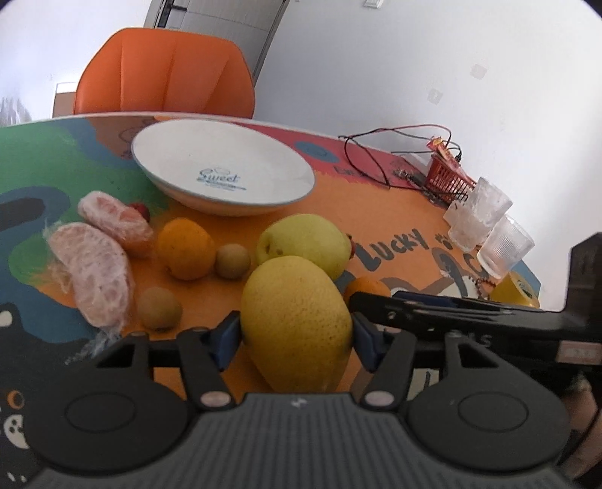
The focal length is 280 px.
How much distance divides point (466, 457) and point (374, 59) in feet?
4.33

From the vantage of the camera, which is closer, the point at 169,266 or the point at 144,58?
the point at 169,266

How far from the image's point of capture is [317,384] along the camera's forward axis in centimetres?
11.7

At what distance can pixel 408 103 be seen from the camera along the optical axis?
35.70 inches

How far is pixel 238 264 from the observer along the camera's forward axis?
0.644 ft

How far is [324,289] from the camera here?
131mm

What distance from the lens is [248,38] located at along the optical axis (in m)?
1.48

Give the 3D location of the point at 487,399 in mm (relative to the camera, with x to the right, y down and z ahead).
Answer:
(47, 37, 50)

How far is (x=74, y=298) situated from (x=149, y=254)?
0.07 meters

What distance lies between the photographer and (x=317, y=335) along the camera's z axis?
4.57 inches

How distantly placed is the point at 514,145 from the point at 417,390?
2.778 ft

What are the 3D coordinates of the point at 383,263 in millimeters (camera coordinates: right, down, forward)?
(97, 15, 303)

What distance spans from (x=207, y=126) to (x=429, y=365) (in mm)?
364

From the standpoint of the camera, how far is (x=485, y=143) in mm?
704

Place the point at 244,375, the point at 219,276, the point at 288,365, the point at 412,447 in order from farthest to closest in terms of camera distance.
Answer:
the point at 219,276 → the point at 244,375 → the point at 288,365 → the point at 412,447

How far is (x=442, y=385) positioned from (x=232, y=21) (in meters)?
2.04

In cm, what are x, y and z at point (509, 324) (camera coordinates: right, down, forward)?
(10.2, 3.6, 10.3)

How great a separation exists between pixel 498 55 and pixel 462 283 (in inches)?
33.71

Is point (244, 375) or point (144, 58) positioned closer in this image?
point (244, 375)

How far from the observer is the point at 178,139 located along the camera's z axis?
302mm

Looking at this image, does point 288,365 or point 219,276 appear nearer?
point 288,365

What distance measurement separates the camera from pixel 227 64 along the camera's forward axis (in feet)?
2.01

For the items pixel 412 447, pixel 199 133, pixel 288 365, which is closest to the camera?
pixel 412 447
